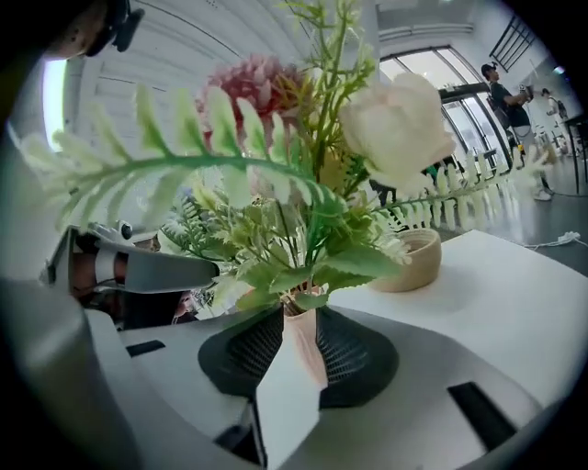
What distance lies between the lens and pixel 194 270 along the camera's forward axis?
0.10 metres

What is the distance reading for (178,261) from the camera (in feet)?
0.28

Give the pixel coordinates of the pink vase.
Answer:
(303, 339)

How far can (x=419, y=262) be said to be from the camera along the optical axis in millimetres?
210

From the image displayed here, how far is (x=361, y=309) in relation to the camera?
0.26 meters
